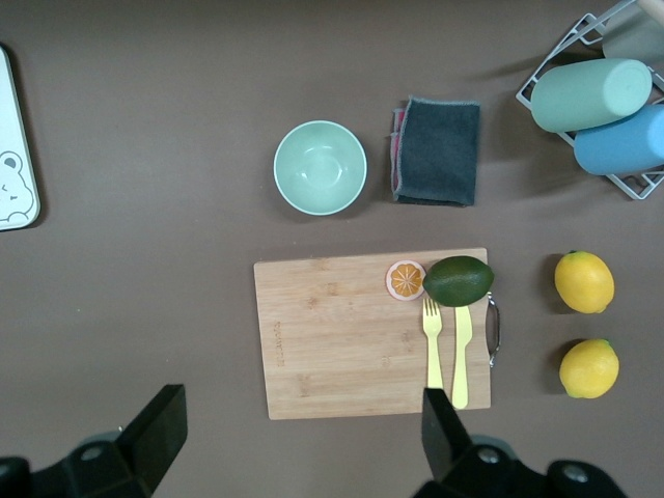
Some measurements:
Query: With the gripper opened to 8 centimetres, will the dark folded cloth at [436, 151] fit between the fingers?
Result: Nope.
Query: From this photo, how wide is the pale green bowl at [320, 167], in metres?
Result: 0.123 metres.
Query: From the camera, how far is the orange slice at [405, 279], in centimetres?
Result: 56.3 centimetres.
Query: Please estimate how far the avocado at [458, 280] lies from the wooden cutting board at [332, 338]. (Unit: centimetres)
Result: 19.7 centimetres.
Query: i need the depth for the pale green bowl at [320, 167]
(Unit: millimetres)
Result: 556 millimetres.
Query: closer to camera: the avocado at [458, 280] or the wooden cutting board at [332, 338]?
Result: The avocado.
